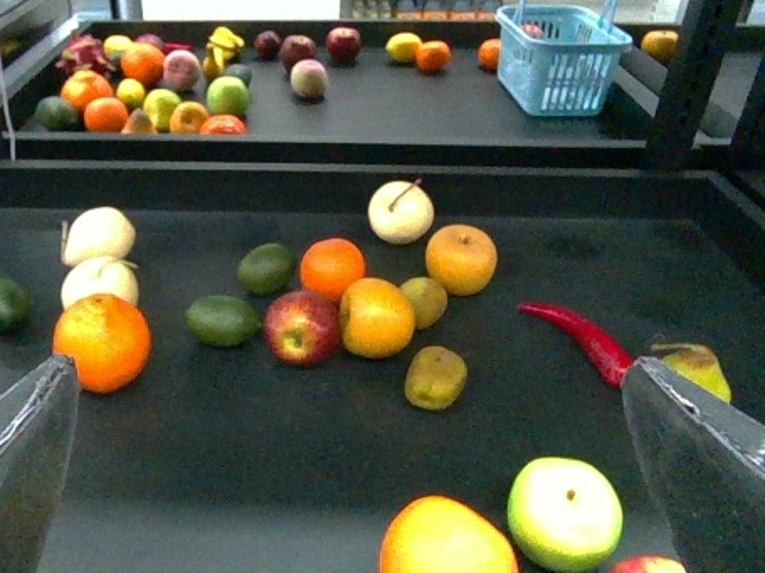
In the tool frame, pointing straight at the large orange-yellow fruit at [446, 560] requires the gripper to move down.
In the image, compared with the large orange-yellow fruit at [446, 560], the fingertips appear higher.
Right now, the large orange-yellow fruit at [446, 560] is 40.3 cm from the gripper tips.
